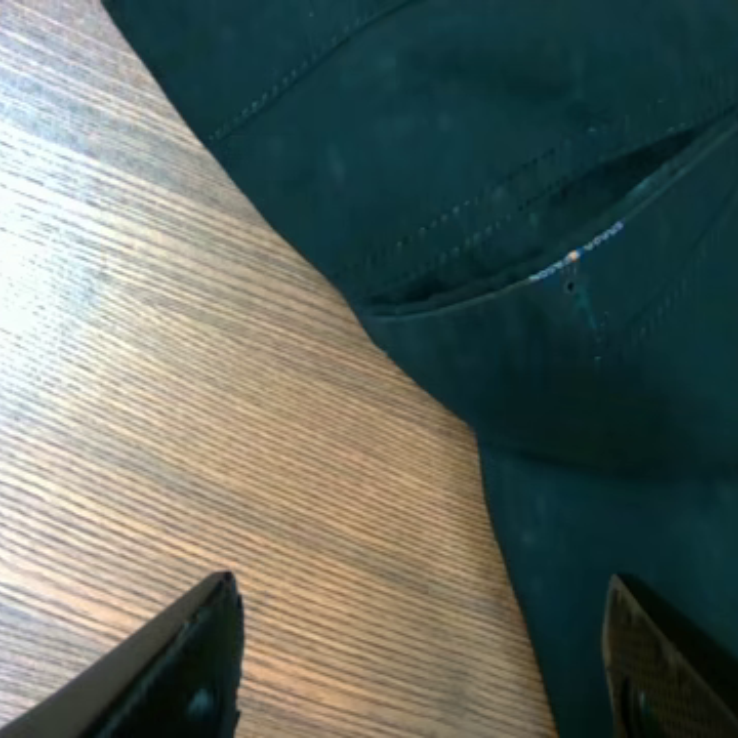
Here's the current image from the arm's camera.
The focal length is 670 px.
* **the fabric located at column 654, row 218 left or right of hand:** Right.
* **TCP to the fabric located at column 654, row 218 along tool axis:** 9 cm.
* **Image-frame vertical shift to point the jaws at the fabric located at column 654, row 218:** Up.
